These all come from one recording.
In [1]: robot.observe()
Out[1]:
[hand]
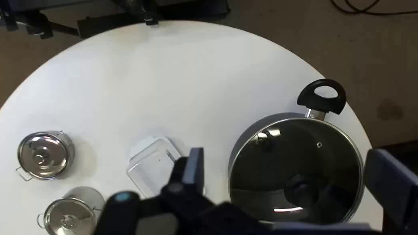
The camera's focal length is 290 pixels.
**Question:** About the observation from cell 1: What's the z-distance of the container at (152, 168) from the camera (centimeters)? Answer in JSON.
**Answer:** {"value_cm": 62.4}

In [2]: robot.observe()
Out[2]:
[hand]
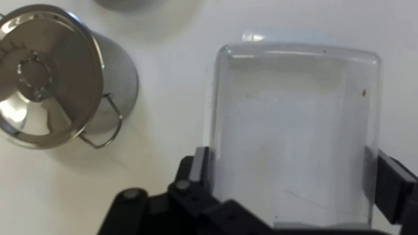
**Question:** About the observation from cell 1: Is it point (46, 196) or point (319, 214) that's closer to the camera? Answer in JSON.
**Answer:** {"value": "point (319, 214)"}

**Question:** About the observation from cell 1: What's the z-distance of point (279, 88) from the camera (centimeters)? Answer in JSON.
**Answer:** {"value_cm": 59.2}

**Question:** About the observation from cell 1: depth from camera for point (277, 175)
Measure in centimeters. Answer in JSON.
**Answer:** {"value_cm": 61.6}

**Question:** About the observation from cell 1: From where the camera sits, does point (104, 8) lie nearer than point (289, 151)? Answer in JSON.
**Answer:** {"value": false}

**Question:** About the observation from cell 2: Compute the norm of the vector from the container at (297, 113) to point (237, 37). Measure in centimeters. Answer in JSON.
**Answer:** {"value_cm": 8.7}

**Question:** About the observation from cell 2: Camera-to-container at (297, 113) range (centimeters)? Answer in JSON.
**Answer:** {"value_cm": 20.4}

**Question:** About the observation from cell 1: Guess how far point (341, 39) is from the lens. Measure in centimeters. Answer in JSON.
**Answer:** {"value_cm": 131.2}

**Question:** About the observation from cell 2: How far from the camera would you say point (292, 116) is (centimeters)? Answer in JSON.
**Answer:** {"value_cm": 20.4}

